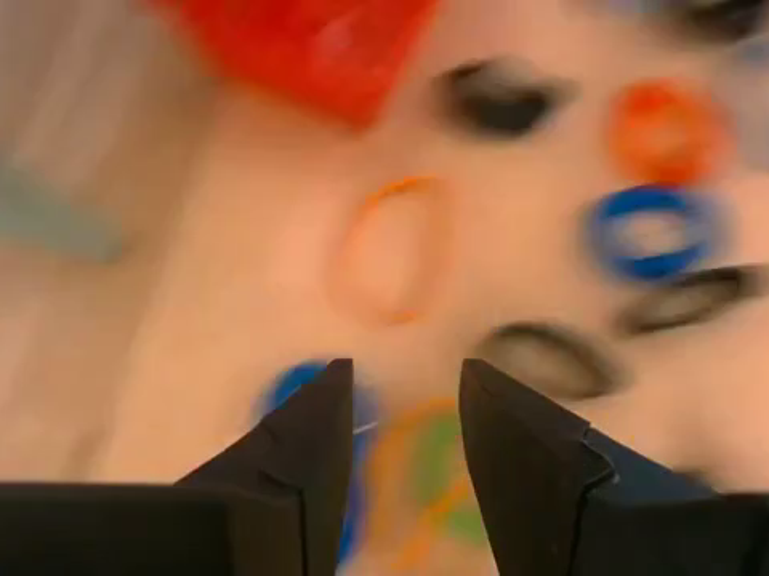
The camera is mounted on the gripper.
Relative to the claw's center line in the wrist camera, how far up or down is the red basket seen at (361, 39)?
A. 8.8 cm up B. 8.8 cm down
A
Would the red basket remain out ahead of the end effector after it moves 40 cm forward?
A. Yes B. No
B
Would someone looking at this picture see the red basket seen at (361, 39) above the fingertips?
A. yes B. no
A
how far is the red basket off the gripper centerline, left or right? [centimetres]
0.9 cm to the left.
